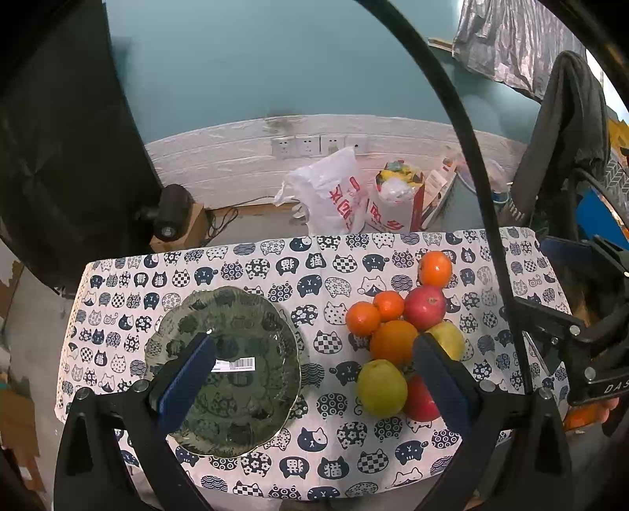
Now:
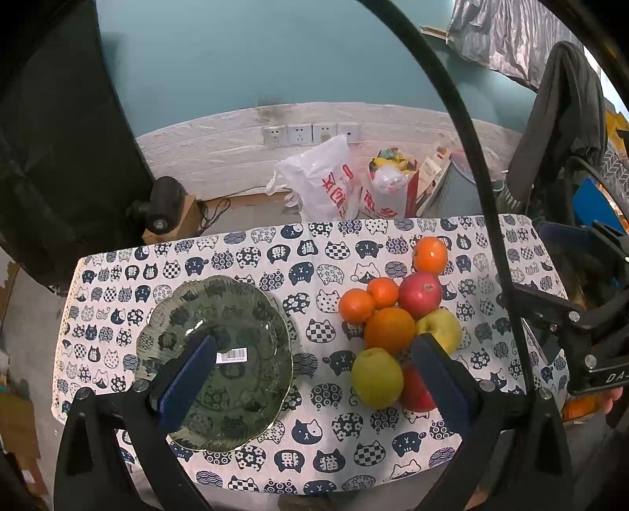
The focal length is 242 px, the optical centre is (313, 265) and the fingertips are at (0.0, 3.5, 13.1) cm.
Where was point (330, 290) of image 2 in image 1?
[337, 302]
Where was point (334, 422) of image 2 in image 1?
[339, 430]
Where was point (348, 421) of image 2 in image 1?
[353, 430]
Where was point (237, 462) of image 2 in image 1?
[242, 468]
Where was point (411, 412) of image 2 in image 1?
[414, 421]
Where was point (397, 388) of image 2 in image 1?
[401, 399]
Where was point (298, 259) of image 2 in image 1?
[307, 271]
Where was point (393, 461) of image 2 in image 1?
[396, 469]
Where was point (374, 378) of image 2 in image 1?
[379, 389]
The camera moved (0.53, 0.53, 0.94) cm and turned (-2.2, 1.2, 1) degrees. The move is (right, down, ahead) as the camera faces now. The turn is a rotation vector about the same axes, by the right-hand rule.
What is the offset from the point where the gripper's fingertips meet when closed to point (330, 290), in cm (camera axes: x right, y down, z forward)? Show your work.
In image 1: (337, 302)
Lens distortion: small
Without the rotation = (337, 302) rotated by (2.2, -1.2, -1) degrees = (332, 292)
Parallax in x = 332 - 330 = 2 px, too small to triangulate
Depth by eye: about 35.2 cm
Right of the camera = (x - centre x) * depth / focal length = (330 - 313) * 35.2 / 242 = 2.5 cm
Down from the camera = (y - centre y) * depth / focal length = (290 - 265) * 35.2 / 242 = 3.6 cm
Offset = (right, down, depth) - fingertips = (2.5, 3.6, 35.2) - (0.0, 3.5, 13.1) = (2.5, 0.1, 22.1) cm
Between the fingers? no
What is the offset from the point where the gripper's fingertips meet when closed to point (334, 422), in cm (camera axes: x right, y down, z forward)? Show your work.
In image 1: (339, 430)
Lens distortion: too large to triangulate
Depth by eye: about 25.0 cm
Right of the camera: about 2.6 cm
Down from the camera: about 19.2 cm
Offset = (right, down, depth) - fingertips = (2.6, 19.2, 25.0) - (0.0, 3.5, 13.1) = (2.6, 15.7, 11.9) cm
Between the fingers? no
